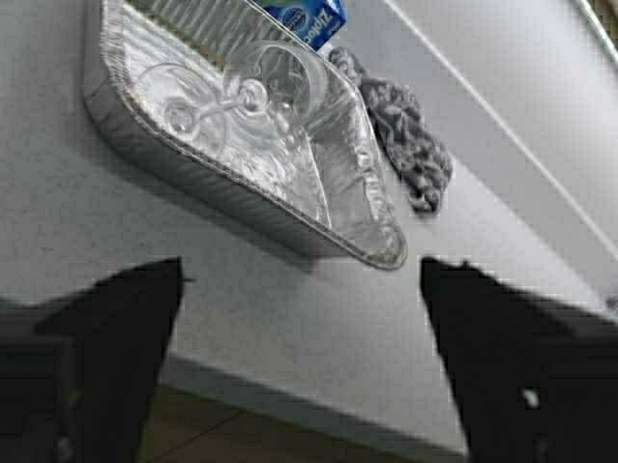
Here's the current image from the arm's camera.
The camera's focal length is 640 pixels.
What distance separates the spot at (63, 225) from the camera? 32 cm
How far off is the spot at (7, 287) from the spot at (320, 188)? 33 cm
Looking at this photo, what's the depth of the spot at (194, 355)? 35 cm
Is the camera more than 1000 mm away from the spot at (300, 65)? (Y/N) N
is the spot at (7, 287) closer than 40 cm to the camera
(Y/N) Y
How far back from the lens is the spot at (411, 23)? 89 cm
